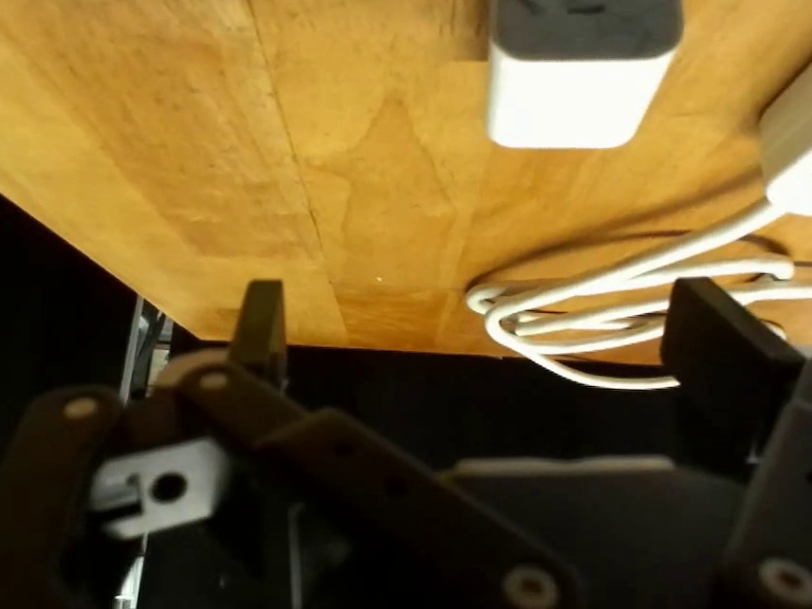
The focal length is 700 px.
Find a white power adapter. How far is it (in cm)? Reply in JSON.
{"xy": [584, 12], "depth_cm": 15.4}
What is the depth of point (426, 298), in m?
0.456
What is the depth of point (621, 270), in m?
0.301
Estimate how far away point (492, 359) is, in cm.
65.7
